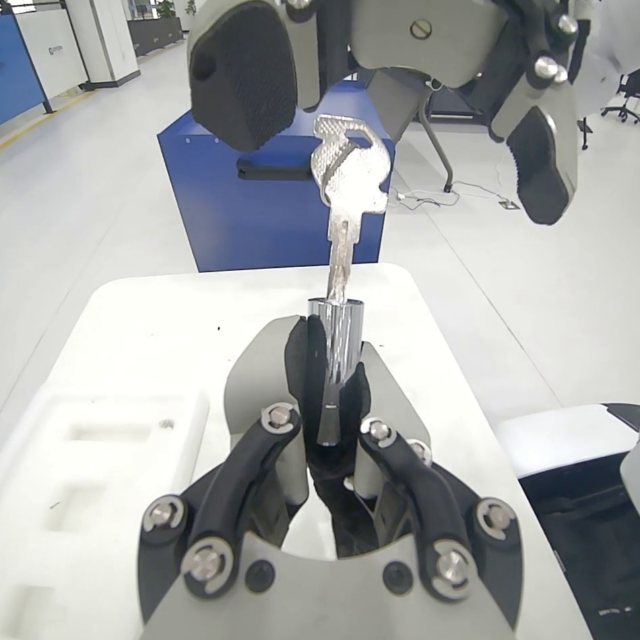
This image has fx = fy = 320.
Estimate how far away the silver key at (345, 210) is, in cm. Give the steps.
Physical span ≈ 6.0 cm
Endpoints: (338, 301), (354, 117)
Span in the image = √((354 - 338)² + (301 - 117)²) = 185 px
Distance from the camera = focal length · physical span / span in the image = 320 · 6.0 / 185 = 10.4 cm
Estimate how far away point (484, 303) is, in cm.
158.2
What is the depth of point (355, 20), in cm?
11.9
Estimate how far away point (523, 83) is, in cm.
10.7
